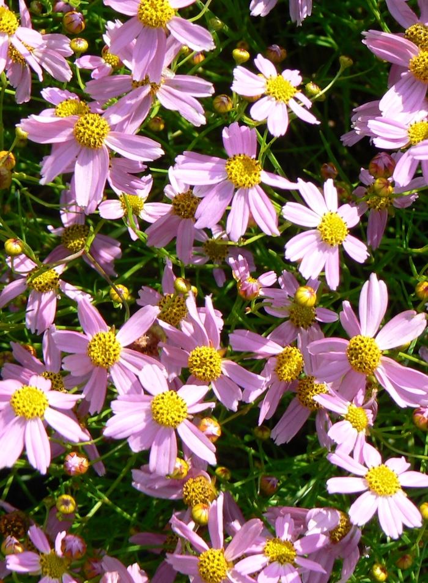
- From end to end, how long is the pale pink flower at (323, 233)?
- 2.4 cm
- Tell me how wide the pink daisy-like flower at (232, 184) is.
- 2.1 cm
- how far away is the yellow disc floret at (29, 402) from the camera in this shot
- 24.5 cm
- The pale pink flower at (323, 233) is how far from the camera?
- 24.8 cm
